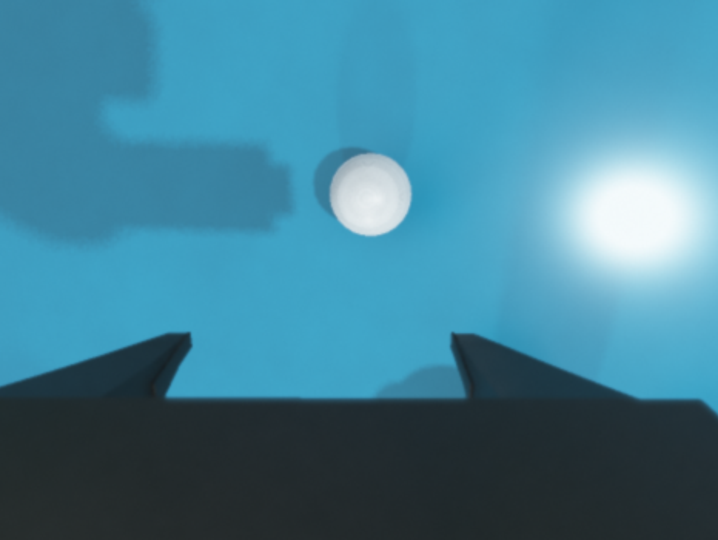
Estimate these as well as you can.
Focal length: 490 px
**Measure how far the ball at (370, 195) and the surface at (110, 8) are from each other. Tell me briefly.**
About 18.5 centimetres, straight-line.

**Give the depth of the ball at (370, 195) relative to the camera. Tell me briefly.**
About 23.9 centimetres.

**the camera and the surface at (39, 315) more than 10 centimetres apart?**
Yes

